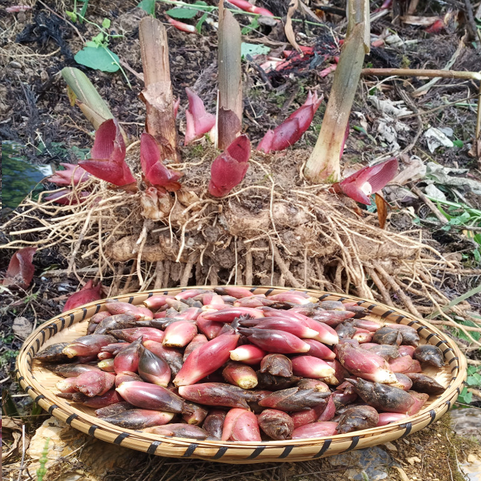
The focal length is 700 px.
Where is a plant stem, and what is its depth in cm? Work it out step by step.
Pixel: (158, 86)
Edge pixels: (148, 17), (168, 157)
Size in the image = √((168 - 148)² + (157 - 17)²) = 141 px
Actual size ≈ 16.6 cm
Distance from the camera = focal length · actual size / size in the image = 700 · 16.6 / 141 = 82.4 cm
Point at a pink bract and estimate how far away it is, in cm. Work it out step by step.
Pixel: (109, 156)
Edge pixels: (104, 122), (113, 183)
Size in the image = √((113 - 104)² + (183 - 122)²) = 62 px
Actual size ≈ 6.9 cm
Distance from the camera = focal length · actual size / size in the image = 700 · 6.9 / 62 = 77.9 cm
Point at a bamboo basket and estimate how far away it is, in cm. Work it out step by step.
Pixel: (228, 448)
Edge pixels: (22, 387), (455, 398)
Size in the image = √((455 - 22)² + (398 - 387)²) = 433 px
Actual size ≈ 37.2 cm
Distance from the camera = focal length · actual size / size in the image = 700 · 37.2 / 433 = 60.1 cm
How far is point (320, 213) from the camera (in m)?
0.828
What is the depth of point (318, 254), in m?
0.846
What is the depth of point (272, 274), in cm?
83.7
